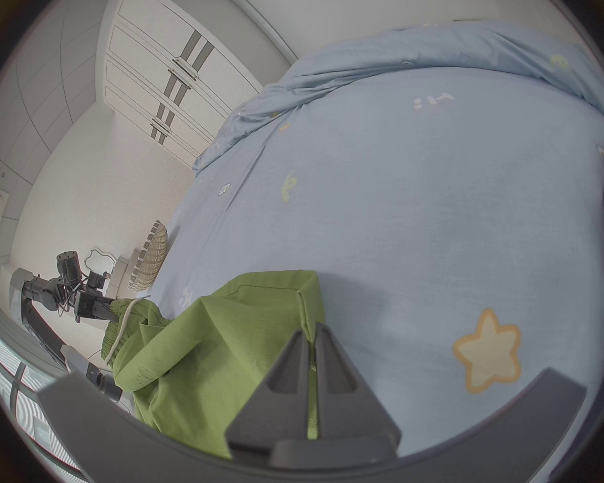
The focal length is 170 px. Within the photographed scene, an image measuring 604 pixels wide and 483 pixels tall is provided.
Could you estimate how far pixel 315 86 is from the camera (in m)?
0.318

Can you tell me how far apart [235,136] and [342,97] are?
1.627ft

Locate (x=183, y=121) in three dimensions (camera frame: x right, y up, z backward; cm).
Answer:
(-104.1, 103.6, -111.2)

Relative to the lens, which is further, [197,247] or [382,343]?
[197,247]

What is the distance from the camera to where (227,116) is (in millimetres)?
1023

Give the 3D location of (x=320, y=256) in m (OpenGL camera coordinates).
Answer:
(0.013, -0.011, -0.123)

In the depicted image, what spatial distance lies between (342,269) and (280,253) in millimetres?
63

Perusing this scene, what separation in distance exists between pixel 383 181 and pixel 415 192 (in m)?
0.028

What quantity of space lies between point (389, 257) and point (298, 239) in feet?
0.249

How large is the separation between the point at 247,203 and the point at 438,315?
249mm

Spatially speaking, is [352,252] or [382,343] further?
[352,252]

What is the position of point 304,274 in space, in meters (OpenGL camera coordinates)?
(0.001, -0.022, -0.113)

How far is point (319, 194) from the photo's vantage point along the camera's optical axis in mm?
155

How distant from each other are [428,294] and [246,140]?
0.637m

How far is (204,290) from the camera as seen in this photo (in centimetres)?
20.7

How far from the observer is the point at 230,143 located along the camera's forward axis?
0.620 m

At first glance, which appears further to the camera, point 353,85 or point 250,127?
point 250,127

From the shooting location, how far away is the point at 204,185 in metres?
0.559

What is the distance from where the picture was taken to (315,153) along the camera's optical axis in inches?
7.77

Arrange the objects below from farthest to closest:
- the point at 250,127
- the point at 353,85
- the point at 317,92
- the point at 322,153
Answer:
the point at 250,127, the point at 317,92, the point at 353,85, the point at 322,153

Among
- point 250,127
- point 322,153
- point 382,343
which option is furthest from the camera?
point 250,127

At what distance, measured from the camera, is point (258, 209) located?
214mm

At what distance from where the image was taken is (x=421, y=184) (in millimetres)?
97
